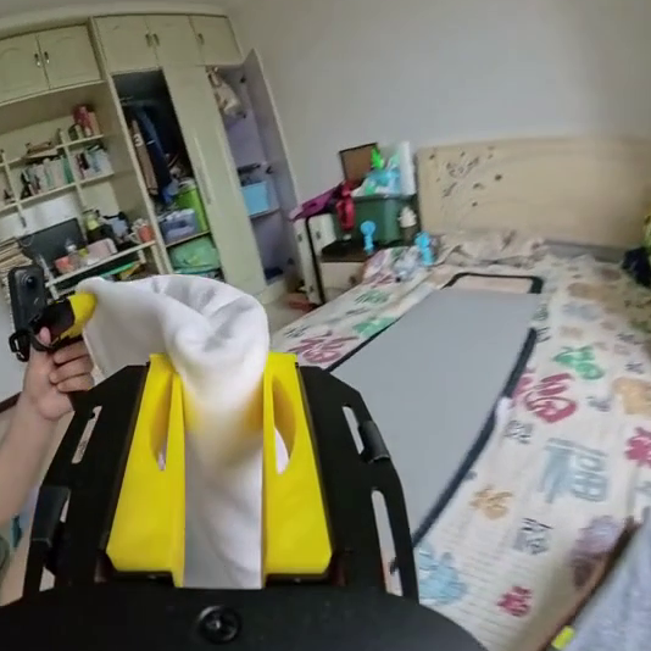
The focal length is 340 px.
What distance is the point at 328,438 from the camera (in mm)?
86

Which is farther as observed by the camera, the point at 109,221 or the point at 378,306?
the point at 109,221

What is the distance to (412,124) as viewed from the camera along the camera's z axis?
7.021 feet

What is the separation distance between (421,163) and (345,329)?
1519 millimetres

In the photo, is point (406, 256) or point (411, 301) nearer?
point (411, 301)

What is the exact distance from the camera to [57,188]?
2.100 meters

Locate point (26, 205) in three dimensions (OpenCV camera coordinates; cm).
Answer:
(-230.6, -107.3, 198.7)

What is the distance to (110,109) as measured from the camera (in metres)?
2.070

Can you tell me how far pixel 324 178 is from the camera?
2769 mm

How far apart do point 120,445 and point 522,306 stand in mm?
1361

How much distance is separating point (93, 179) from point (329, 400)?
125.30 inches

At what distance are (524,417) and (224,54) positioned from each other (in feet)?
11.300

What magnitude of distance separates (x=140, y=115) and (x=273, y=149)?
3.907 feet

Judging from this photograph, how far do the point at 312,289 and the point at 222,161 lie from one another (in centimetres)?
132.9

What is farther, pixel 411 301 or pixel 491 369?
pixel 411 301

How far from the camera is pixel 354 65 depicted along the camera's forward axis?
2.149m

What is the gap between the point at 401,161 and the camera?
222.0cm

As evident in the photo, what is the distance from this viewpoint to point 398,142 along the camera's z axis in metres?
2.264

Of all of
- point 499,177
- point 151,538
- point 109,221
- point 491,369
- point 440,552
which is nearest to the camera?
point 151,538

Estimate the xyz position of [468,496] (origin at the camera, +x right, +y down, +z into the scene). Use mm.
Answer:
(263, 279, 540)

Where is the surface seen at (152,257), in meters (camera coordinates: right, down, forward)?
(-1.330, -0.567, 2.469)

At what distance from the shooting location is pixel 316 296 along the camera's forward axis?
2.770 m

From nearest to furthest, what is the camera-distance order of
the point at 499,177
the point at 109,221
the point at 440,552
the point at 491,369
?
the point at 440,552
the point at 491,369
the point at 499,177
the point at 109,221
